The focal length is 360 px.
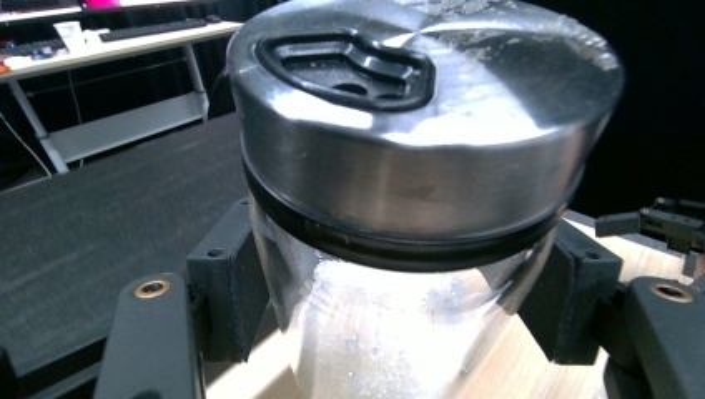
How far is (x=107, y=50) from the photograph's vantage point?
1420 mm

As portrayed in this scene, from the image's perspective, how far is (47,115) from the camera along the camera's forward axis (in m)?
1.474

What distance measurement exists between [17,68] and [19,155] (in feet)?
1.723

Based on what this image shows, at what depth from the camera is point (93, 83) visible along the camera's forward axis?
1.552 meters

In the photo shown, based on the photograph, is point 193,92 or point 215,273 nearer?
point 215,273

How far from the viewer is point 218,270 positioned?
7.2cm

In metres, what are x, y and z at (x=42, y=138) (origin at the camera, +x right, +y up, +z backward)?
(-1.232, 0.243, -1.421)

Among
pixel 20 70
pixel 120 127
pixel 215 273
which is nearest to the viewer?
pixel 215 273

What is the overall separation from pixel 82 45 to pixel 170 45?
343 mm

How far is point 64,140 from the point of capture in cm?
150.6

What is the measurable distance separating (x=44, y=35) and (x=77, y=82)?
1.454 ft

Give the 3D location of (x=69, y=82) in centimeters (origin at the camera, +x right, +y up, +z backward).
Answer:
(-117.7, 48.8, -148.4)

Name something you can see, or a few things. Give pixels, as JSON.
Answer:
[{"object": "brushed metal lid", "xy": [424, 107]}]

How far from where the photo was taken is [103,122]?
5.228ft

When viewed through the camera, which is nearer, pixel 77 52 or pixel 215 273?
pixel 215 273

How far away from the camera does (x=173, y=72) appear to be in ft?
5.827

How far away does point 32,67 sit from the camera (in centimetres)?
126.5

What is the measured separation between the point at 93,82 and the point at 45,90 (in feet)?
0.571
